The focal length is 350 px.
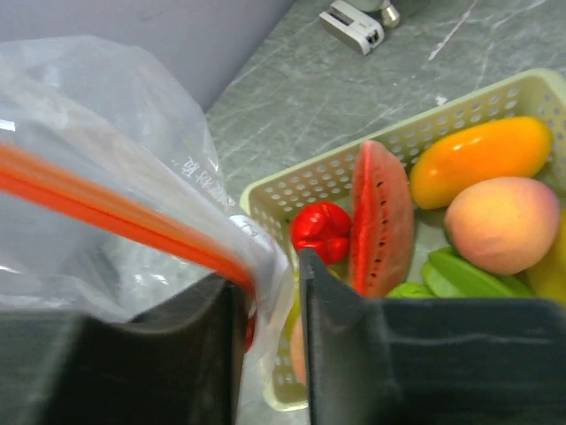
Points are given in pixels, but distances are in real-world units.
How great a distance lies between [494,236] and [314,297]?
0.21 m

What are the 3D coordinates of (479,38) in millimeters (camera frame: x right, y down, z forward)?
(224, -202, 405)

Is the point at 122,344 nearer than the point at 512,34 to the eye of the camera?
Yes

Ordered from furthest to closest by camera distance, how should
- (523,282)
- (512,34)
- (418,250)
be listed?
(512,34) > (418,250) > (523,282)

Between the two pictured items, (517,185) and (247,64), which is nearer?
(517,185)

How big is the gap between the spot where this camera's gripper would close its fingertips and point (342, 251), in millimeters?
196

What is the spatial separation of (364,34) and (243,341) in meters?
0.44

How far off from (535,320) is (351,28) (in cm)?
50.2

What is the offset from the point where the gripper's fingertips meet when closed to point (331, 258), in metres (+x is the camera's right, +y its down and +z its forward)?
(0.043, 0.030, 0.187)

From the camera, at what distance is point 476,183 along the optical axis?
30.0cm

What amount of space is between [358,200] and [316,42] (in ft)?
1.06

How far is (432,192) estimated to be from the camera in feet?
1.04

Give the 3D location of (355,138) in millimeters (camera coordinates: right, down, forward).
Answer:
(80, -88, 427)

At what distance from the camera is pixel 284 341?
31.0 centimetres

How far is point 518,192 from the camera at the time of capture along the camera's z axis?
0.809ft

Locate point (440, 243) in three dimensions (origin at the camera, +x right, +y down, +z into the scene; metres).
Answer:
(0.146, 0.032, 0.334)

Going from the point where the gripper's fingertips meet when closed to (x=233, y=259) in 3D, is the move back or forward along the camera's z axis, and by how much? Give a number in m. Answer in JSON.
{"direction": "back", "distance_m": 0.026}

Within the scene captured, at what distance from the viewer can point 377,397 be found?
0.04 m

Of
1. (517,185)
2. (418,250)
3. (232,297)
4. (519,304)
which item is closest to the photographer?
(519,304)

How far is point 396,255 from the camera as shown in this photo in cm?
32.0

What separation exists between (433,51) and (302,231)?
0.29 metres

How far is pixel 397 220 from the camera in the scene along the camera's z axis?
0.32 m

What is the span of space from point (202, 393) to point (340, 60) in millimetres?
492

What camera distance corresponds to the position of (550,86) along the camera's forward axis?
270mm

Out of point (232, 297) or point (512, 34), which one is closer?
point (232, 297)

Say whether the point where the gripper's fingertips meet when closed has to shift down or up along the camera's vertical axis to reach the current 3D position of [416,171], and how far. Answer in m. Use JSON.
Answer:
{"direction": "up", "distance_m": 0.053}

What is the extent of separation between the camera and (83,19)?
42.6 cm
